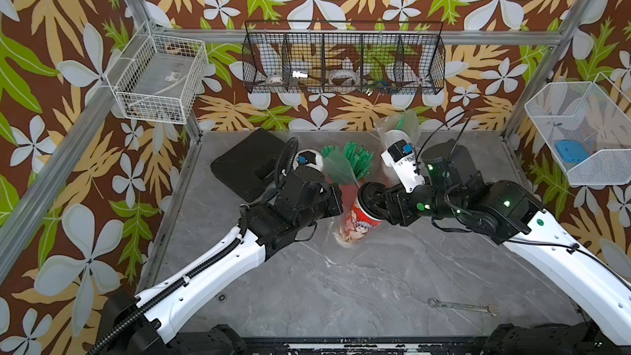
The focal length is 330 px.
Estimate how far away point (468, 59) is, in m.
1.035
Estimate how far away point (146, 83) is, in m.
0.852
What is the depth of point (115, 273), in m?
0.815
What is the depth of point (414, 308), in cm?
84.0
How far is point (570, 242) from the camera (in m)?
0.436
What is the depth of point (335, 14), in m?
0.910
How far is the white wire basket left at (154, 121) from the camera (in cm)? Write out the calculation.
Edges: (123, 118), (184, 124)
Physical size ~ 14.6 cm
Size in pixels = sqrt((184 - 123)**2 + (124 - 118)**2) = 61 px
Depth = focal length * physical size / size in pixels = 330 * 14.6 / 61 = 79.0 cm
